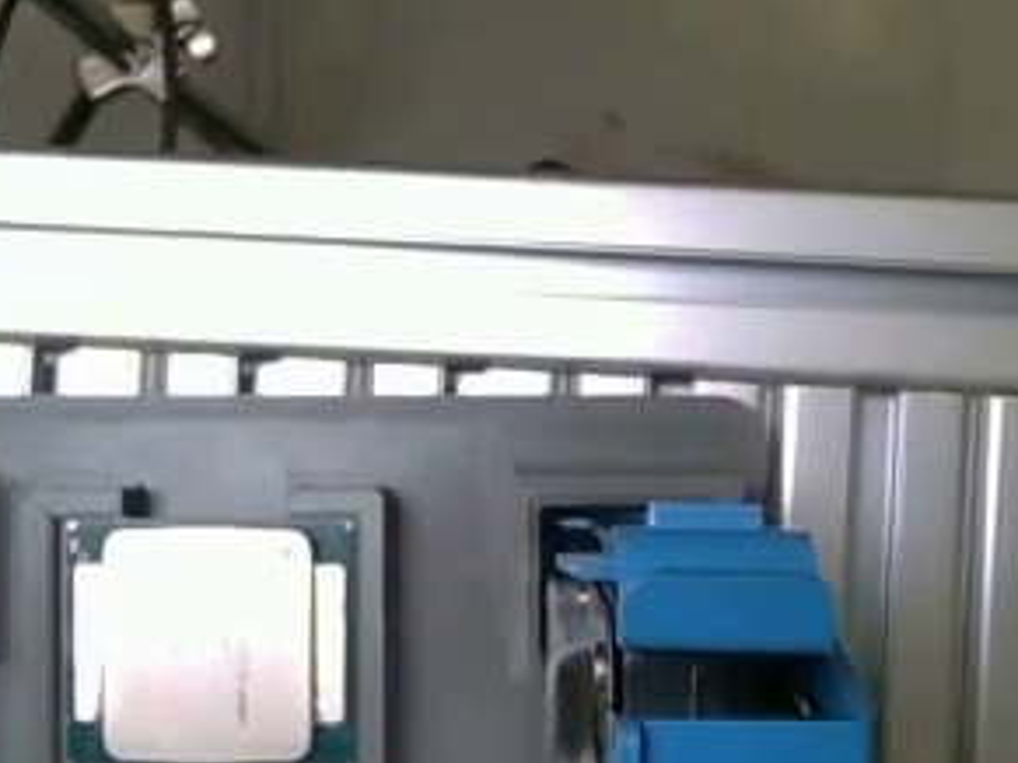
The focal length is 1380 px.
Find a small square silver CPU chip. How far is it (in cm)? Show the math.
Location: (201, 614)
Edges: (96, 645), (313, 645)
Size in pixels = 313 - 96 = 217 px
Actual size ~ 3.9 cm
Depth = focal length * actual size / size in pixels = 1380 * 3.9 / 217 = 24.8 cm
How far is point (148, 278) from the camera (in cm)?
26.7
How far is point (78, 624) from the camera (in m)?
0.249
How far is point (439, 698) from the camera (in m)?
0.261
